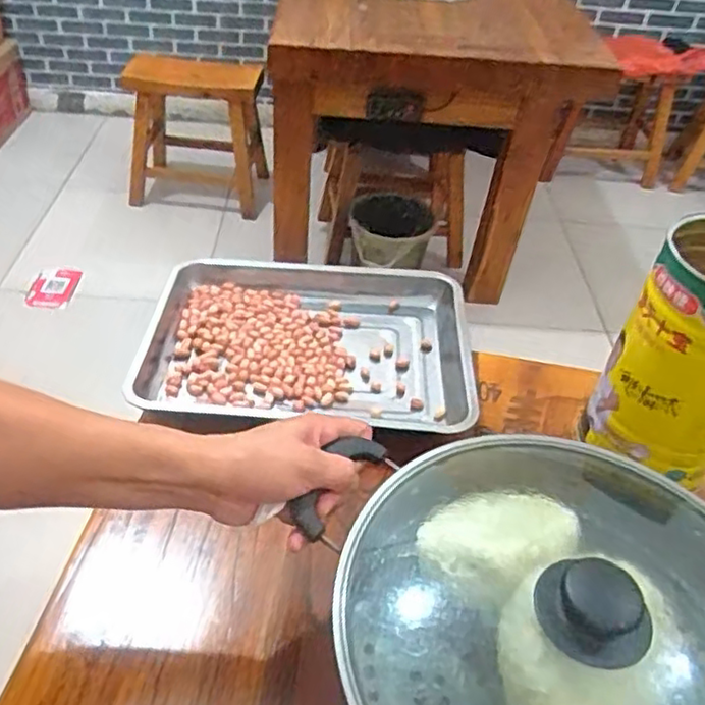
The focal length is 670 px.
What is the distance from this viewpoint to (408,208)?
196.3 centimetres

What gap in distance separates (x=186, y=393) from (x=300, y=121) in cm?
123.6

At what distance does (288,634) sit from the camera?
1.700ft

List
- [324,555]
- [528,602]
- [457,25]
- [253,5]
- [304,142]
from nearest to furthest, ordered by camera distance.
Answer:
[528,602], [324,555], [457,25], [304,142], [253,5]

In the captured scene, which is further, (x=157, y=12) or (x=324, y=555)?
(x=157, y=12)

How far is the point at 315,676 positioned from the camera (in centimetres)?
49.6

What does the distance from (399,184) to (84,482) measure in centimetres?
202.0

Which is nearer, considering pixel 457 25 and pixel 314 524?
pixel 314 524

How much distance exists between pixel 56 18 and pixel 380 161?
53.34 inches

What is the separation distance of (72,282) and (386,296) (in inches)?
59.46

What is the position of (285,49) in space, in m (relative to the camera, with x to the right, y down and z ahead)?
(-0.160, -0.712, 1.555)

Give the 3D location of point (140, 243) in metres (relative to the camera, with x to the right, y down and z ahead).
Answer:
(-0.728, -0.370, 2.230)

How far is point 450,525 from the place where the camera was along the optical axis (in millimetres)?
441

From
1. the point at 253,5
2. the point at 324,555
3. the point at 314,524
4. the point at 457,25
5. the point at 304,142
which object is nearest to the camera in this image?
the point at 314,524

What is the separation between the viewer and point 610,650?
13.70 inches

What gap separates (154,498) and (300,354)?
346 mm

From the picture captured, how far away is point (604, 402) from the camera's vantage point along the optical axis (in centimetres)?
64.1

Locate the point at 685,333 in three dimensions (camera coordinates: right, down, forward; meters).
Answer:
(0.258, -0.015, 0.541)

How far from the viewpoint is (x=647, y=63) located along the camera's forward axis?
2.555 metres

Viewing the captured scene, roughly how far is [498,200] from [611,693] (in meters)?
1.787

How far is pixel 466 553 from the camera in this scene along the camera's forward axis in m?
0.412

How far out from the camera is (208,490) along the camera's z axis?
0.415 metres

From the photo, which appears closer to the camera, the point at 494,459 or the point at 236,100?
the point at 494,459
